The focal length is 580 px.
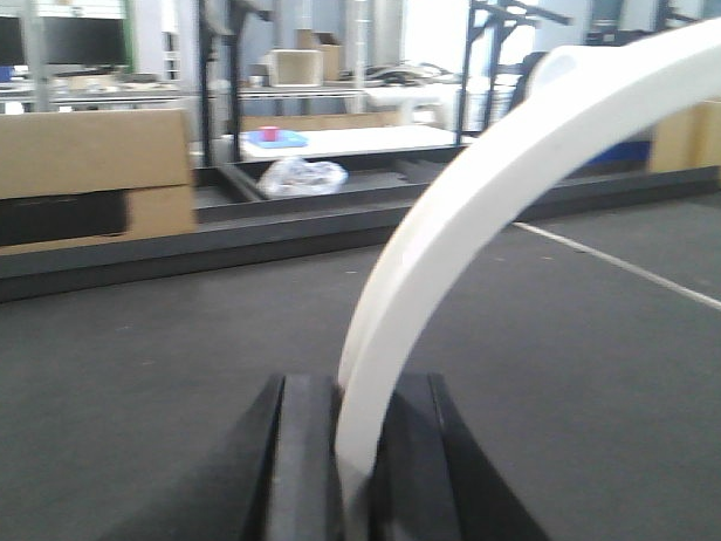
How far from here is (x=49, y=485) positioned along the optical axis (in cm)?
54.9

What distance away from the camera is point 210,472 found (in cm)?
8.1

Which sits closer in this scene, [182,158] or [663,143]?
[182,158]

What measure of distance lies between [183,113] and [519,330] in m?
0.61

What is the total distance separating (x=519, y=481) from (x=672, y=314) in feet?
1.64

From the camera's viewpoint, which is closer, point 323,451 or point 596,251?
point 323,451

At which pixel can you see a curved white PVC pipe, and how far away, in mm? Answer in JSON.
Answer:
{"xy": [475, 191], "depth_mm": 88}

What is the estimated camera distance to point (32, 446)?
596 millimetres

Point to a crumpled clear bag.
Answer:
[302, 175]

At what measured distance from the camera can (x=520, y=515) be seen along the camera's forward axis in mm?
75

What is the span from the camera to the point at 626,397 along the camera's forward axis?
2.328 ft

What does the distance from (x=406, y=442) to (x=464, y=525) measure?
19mm

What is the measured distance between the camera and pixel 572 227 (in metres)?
1.30

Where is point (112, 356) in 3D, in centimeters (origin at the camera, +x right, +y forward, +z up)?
(-32.3, 75.6, -11.2)

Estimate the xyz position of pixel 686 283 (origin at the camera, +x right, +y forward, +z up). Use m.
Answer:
(0.563, 1.022, -0.022)

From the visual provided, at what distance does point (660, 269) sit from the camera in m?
1.09

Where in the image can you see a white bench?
(370, 139)

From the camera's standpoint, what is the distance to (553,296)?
96.8 cm

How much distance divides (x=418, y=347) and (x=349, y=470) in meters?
0.72

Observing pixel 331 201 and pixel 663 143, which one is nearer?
pixel 331 201
